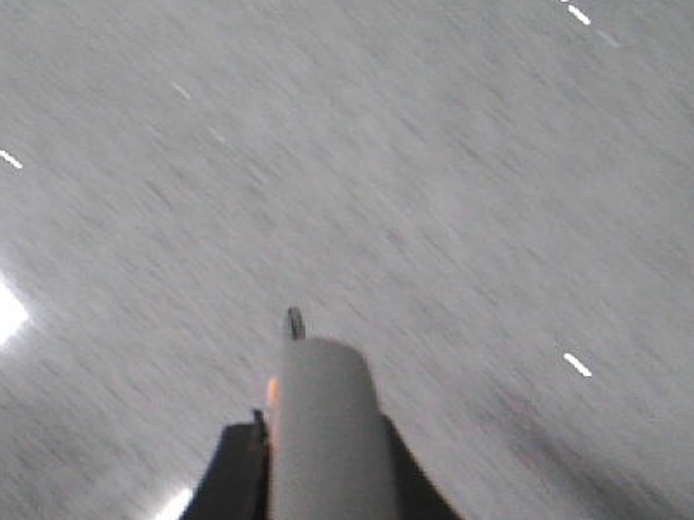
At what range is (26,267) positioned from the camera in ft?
1.562

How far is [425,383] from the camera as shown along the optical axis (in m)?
0.392

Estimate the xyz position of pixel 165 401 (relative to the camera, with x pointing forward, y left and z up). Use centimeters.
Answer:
(41.8, 9.0, -7.0)

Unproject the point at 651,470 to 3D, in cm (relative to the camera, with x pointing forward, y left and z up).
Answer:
(35.5, -12.3, -8.6)

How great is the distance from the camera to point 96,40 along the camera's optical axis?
1.792 feet

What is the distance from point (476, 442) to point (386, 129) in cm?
17.7

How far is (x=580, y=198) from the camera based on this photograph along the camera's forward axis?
1.366 ft

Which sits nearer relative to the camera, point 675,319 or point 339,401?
point 339,401

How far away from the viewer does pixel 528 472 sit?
0.365 m

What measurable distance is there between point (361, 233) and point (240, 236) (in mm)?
67

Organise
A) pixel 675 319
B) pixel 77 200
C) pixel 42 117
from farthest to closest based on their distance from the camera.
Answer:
pixel 42 117, pixel 77 200, pixel 675 319

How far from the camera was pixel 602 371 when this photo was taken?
1.238 ft

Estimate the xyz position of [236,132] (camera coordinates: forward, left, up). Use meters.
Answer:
(0.484, 0.063, 0.073)

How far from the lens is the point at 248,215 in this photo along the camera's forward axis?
0.456m

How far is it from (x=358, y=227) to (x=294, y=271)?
0.040 metres

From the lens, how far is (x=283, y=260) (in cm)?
43.9

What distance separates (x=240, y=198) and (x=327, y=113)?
2.70 inches

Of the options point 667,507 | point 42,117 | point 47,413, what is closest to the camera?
point 667,507

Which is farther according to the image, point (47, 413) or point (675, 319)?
point (47, 413)

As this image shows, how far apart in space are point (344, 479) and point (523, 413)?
0.992 ft

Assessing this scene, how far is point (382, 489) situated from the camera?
0.298 feet

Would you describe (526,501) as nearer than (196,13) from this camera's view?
Yes

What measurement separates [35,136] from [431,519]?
1.605ft
